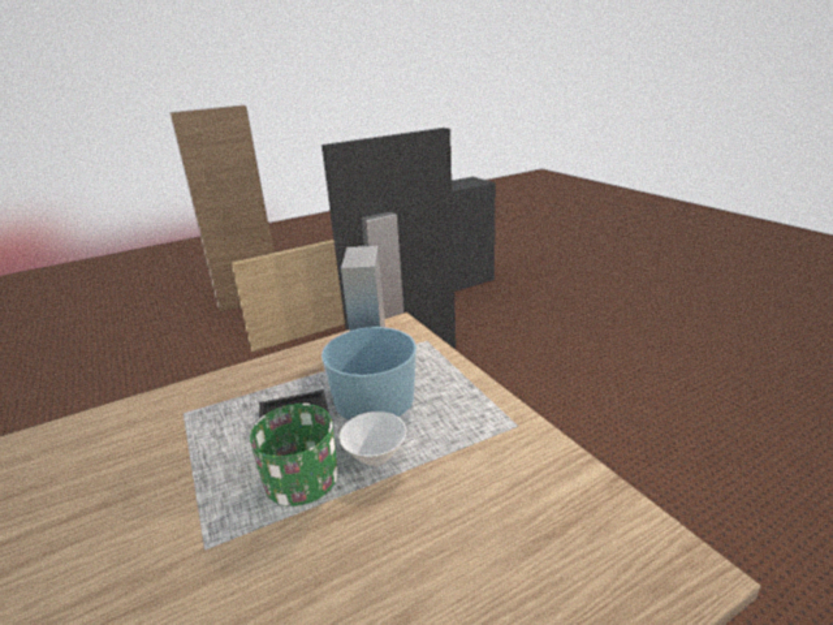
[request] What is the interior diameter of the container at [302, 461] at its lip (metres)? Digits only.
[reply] 0.124
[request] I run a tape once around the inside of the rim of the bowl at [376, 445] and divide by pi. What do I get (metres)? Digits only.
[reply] 0.109
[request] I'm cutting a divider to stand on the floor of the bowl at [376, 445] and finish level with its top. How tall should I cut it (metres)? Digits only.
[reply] 0.049
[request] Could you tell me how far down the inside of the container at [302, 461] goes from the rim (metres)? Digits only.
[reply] 0.098
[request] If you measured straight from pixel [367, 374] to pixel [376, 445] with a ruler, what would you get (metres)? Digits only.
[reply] 0.220
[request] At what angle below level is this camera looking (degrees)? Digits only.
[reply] 27
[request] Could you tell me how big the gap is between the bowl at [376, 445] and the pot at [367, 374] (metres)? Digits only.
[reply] 0.027
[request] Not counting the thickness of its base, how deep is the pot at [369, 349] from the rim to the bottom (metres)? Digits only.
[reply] 0.110
